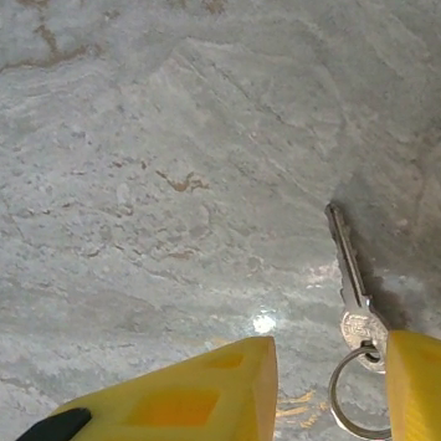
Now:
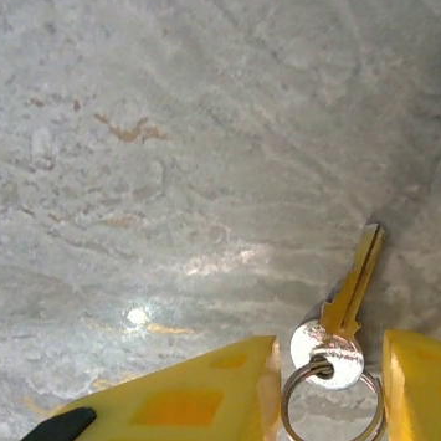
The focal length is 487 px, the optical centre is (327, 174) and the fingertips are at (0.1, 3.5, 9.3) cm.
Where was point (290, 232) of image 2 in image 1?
[309, 262]
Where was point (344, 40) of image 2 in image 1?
[330, 102]
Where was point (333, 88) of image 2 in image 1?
[326, 141]
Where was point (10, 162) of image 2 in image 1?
[104, 210]
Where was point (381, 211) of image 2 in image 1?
[380, 243]
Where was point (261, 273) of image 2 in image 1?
[291, 296]
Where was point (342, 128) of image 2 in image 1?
[338, 174]
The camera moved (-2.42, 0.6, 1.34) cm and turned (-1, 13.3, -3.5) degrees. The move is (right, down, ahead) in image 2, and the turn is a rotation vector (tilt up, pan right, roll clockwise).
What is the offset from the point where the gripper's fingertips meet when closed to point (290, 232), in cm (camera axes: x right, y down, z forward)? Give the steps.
In image 1: (309, 262)
Lens distortion: small
Corrected for the turn = (309, 262) rotated by (1, -13.3, 3.5) degrees = (188, 252)
Disparity in x = 188 - 290 = -102 px
Pixels from centre = 188 - 327 = -139 px
Depth = (focal length · move right - pixels from centre · move ahead) / disparity = (487 · (-2.42) - (-139) · 1.34) / (-102) = (-1178.54 - (-186.26)) / (-102) = -992.28 / (-102) = 9.7 cm
Right of the camera = (x - centre x) · depth / focal length = (290 - 327) · 9.7 / 487 = -0.7 cm
Down from the camera = (y - centre y) · depth / focal length = (232 - 174) · 9.7 / 487 = 1.2 cm
Offset = (right, down, depth) - fingertips = (-0.7, 1.2, 9.7) - (0.1, 3.5, 9.3) = (-0.8, -2.3, 0.4) cm
Between the fingers? no
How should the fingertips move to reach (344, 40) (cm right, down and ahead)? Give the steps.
In image 1: (330, 102)
Lens distortion: small
Corrected for the turn = (330, 102) rotated by (1, -13.3, 3.5) degrees = (220, 88)
Disparity in x = 220 - 344 = -124 px
Pixels from centre = 220 - 327 = -107 px
Depth = (focal length · move right - pixels from centre · move ahead) / disparity = (487 · (-2.42) - (-107) · 1.34) / (-124) = (-1178.54 - (-143.38)) / (-124) = -1035.16 / (-124) = 8.3 cm
Right of the camera = (x - centre x) · depth / focal length = (344 - 327) · 8.3 / 487 = 0.3 cm
Down from the camera = (y - centre y) · depth / focal length = (40 - 174) · 8.3 / 487 = -2.3 cm
Offset = (right, down, depth) - fingertips = (0.3, -2.3, 8.3) - (0.1, 3.5, 9.3) = (0.2, -5.8, -1.0) cm
Between the fingers? no
